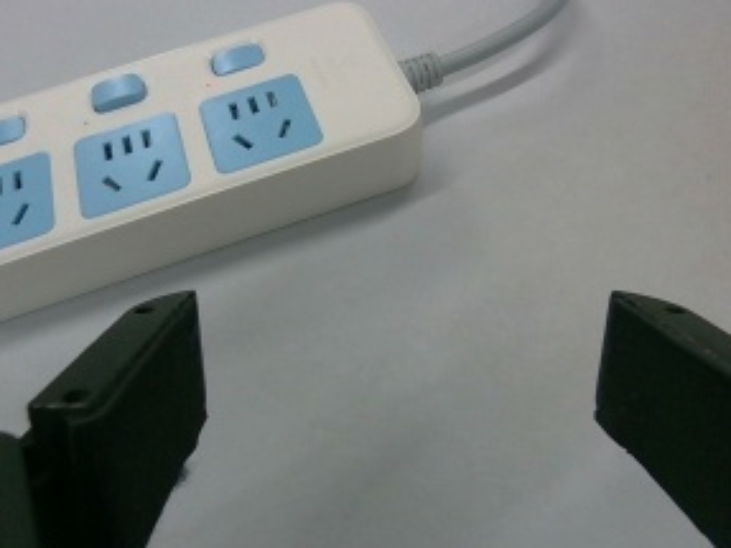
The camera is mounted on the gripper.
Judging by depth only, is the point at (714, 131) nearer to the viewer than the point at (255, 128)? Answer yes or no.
no
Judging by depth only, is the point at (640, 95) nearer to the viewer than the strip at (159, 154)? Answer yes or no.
no
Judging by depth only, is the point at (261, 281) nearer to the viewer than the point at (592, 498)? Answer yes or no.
no
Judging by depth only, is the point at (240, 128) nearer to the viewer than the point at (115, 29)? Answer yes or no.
yes
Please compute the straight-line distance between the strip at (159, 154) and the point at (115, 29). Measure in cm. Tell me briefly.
12.4cm or so.
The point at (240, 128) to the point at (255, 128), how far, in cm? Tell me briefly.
0.5cm or so.
